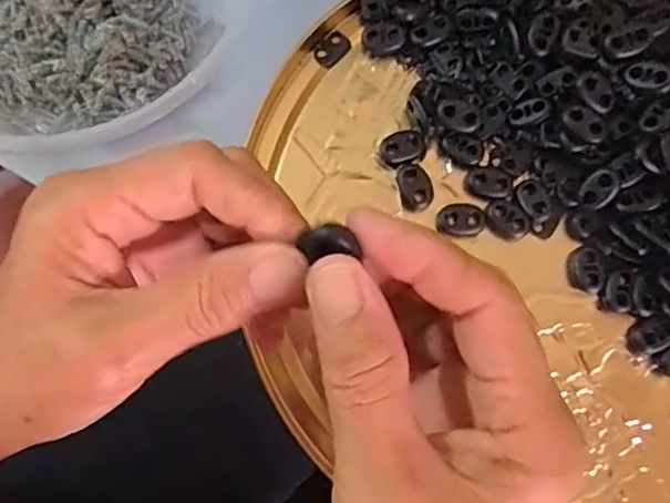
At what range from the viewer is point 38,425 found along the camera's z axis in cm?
19.2

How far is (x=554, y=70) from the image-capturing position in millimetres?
303

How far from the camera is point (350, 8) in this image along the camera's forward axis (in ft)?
1.050

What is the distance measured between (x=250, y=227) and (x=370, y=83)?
0.522 feet

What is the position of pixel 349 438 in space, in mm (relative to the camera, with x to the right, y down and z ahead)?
(4, 48, 163)

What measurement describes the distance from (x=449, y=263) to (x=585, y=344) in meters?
0.156

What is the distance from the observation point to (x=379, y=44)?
319mm

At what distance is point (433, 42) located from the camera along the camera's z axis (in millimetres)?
314

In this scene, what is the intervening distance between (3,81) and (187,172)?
176 millimetres

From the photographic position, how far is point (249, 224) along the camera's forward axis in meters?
0.188

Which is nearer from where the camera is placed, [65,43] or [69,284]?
[69,284]

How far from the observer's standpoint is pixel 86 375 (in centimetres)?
18.1

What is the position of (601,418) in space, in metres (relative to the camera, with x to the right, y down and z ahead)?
(0.121, 0.076, 0.291)

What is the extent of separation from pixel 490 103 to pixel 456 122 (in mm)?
21

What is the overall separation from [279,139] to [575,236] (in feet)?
0.494

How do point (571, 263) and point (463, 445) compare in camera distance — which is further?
point (571, 263)

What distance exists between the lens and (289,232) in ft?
0.619

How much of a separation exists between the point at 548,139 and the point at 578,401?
123 mm

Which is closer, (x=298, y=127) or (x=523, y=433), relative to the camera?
(x=523, y=433)

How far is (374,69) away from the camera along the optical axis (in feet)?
1.057

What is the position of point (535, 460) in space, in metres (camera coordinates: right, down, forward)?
(0.051, 0.053, 0.162)
